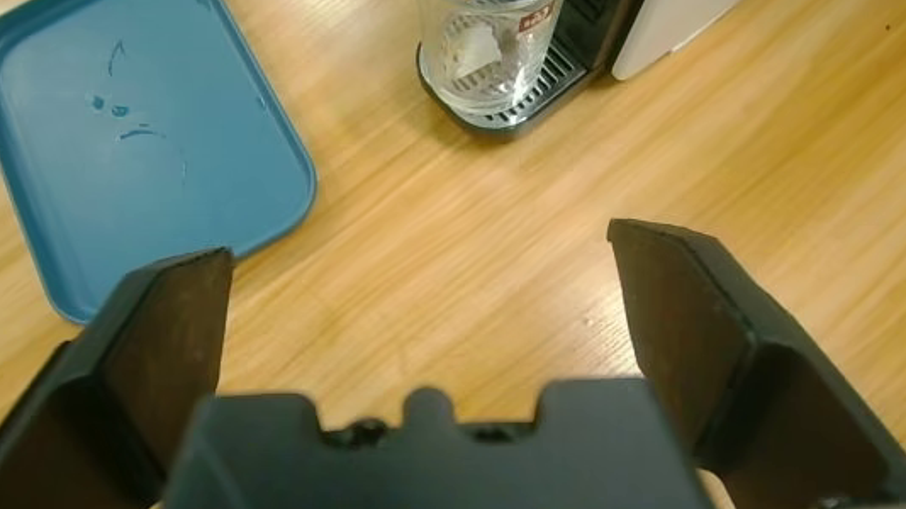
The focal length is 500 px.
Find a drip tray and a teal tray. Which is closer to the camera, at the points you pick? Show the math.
Drip tray: pixel (533, 100), depth ≈ 28.4 cm
Teal tray: pixel (136, 119), depth ≈ 32.2 cm
Comparison: 28.4 < 32.2
Answer: drip tray
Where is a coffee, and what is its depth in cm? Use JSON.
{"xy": [482, 68], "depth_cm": 24.7}
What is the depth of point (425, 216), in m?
0.299
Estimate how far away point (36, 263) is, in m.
0.293
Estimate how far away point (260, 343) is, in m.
0.287
